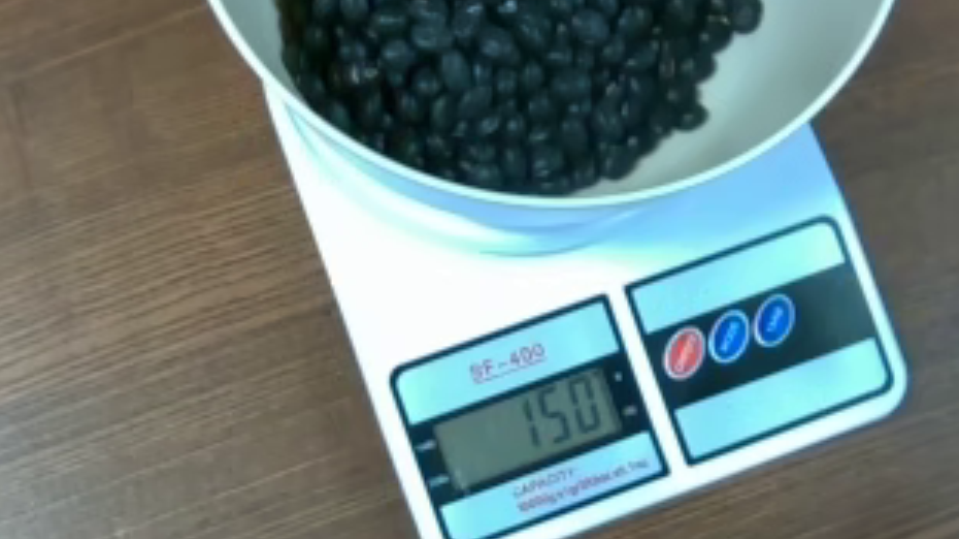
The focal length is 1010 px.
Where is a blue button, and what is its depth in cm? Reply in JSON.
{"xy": [778, 314], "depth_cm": 29.5}
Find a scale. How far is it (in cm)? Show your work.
Position in the image: (598, 373)
Endpoints: (353, 341), (831, 172)
Size in the image = sqrt((831 - 353)**2 + (341 - 172)**2) = 507 px
Physical size ~ 15.1 cm
Depth = focal length * physical size / size in the image = 1010 * 15.1 / 507 = 30.1 cm
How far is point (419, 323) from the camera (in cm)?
28.9
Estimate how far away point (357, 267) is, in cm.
29.1
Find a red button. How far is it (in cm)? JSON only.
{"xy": [688, 345], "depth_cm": 29.3}
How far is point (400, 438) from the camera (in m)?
0.287
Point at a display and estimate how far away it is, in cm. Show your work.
Position in the image: (496, 441)
Endpoints: (447, 459), (612, 396)
Size in the image = sqrt((612 - 447)**2 + (459 - 396)**2) = 177 px
Physical size ~ 5.1 cm
Depth = focal length * physical size / size in the image = 1010 * 5.1 / 177 = 29.1 cm
